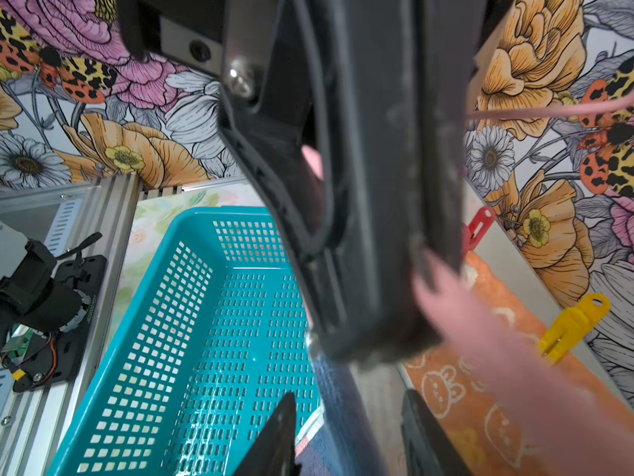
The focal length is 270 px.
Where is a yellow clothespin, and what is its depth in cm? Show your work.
Position in the image: (569, 325)
Opposite edges: (561, 313), (585, 336)
Span in pixels = √((585 − 561)² + (336 − 313)²) = 33 px
Actual span ≈ 1.9 cm
Depth = focal length × actual span ÷ span in pixels = 270 × 1.9 ÷ 33 = 15.5 cm
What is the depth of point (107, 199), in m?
0.542
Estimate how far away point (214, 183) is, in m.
0.598
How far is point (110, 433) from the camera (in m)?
0.273
